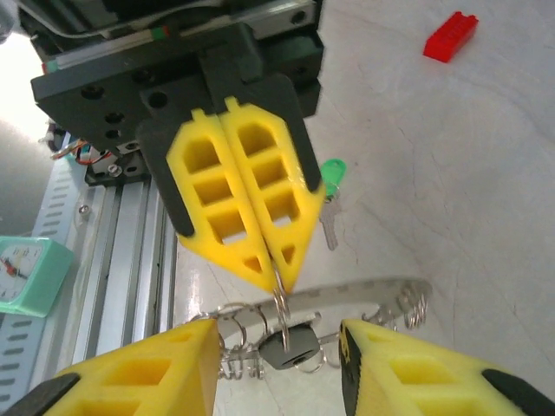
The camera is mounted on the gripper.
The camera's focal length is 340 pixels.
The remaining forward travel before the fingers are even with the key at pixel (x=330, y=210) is 206mm.
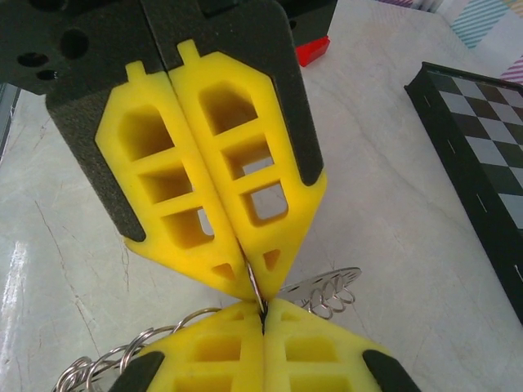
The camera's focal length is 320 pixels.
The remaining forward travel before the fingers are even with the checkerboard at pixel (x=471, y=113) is 331mm.
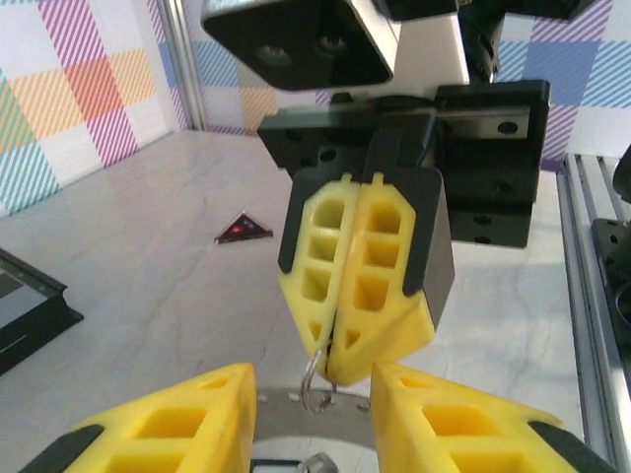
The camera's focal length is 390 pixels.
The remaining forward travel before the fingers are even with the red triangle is 366mm.
